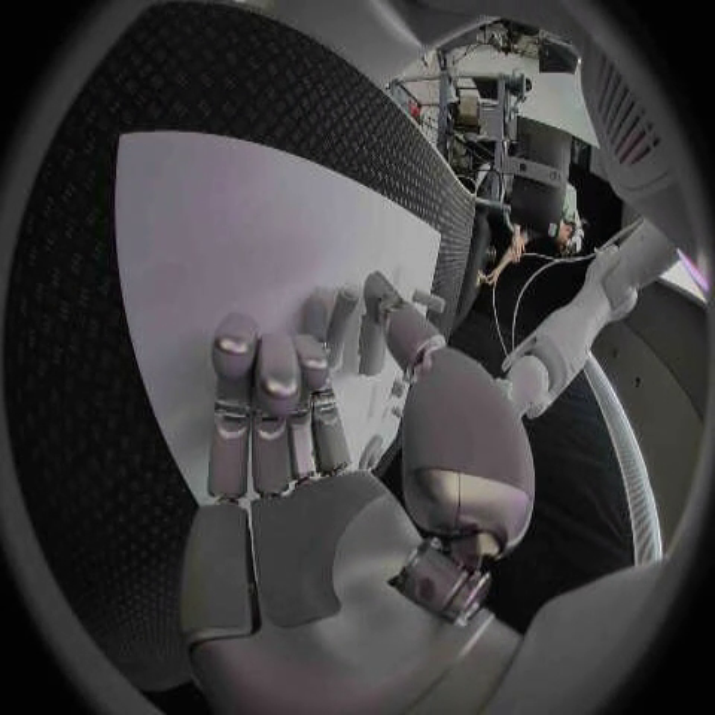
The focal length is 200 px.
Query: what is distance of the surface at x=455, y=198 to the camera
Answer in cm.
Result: Relative to the camera, the surface at x=455, y=198 sits at a depth of 32.6 cm.
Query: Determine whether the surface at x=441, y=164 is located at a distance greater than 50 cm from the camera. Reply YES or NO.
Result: NO
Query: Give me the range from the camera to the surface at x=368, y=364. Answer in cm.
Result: In this image, the depth of the surface at x=368, y=364 is roughly 17.0 cm.
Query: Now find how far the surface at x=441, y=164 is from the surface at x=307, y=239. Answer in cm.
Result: The vector from the surface at x=307, y=239 to the surface at x=441, y=164 has a length of 28.0 cm.
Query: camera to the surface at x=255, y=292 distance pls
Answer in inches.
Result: The surface at x=255, y=292 has a depth from the camera of 3.9 in.
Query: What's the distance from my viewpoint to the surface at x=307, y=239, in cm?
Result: Looking through the camera, the surface at x=307, y=239 is about 11.4 cm away.
